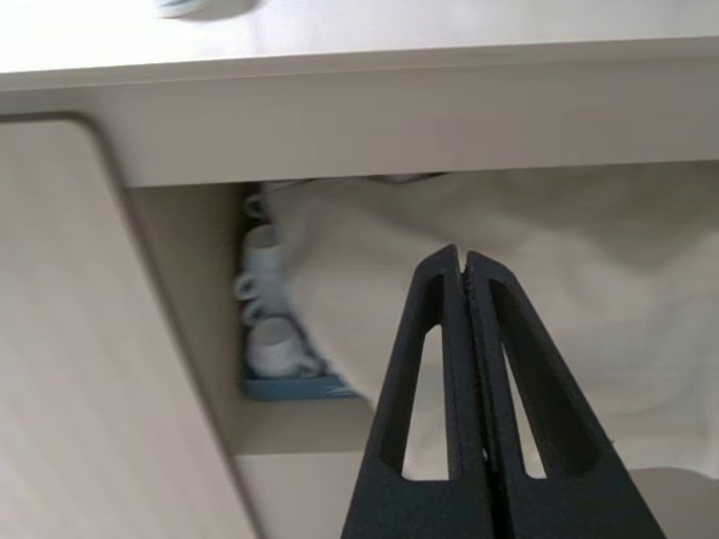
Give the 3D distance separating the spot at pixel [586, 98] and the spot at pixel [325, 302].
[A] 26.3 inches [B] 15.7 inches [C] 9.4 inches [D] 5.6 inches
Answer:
B
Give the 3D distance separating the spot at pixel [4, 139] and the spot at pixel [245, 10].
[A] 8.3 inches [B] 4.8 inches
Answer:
A
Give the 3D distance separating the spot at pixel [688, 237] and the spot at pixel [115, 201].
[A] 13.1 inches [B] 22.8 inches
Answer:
B
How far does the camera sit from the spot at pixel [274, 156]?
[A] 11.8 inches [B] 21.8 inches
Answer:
B
